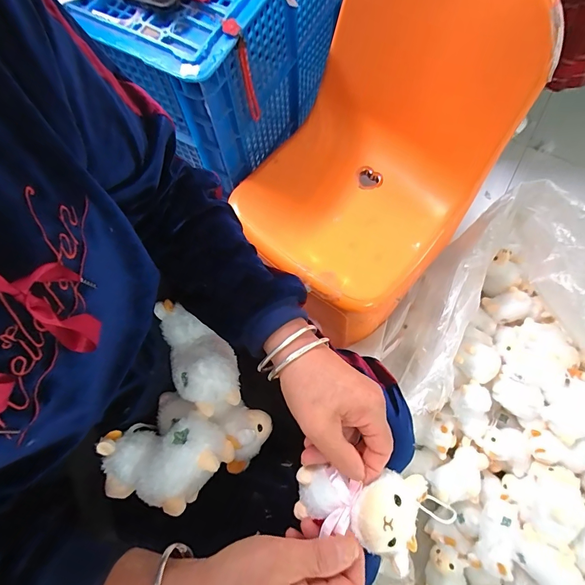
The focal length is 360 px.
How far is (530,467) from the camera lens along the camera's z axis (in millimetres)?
649

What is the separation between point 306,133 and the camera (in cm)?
64.5

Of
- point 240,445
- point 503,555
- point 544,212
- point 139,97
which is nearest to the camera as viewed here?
point 139,97

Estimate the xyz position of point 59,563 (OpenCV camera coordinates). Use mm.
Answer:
(-176, 205, 273)

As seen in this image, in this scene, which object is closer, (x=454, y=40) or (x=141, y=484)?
(x=141, y=484)

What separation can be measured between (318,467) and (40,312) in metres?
0.25

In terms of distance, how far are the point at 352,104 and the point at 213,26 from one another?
0.25 m

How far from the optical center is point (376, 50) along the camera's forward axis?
21.12 inches

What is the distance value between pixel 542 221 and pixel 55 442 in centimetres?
83.6

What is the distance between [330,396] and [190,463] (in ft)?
0.47

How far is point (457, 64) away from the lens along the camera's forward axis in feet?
1.63

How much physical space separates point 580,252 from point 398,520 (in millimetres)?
619

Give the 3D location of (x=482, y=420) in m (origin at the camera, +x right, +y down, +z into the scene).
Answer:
(0.369, 0.248, 0.699)

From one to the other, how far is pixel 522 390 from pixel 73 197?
755 millimetres

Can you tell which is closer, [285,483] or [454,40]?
[285,483]

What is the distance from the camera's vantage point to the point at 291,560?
0.26 m

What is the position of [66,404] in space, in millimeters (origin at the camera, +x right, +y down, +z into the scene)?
(-172, 86, 276)

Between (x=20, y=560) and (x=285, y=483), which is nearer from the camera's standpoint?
(x=20, y=560)

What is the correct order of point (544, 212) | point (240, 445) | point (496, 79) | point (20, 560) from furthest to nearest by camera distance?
point (544, 212)
point (496, 79)
point (240, 445)
point (20, 560)

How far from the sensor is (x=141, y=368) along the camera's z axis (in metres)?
0.37

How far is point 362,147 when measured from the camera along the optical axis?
0.63m

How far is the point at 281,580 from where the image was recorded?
247 mm

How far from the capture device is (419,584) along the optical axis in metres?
0.70
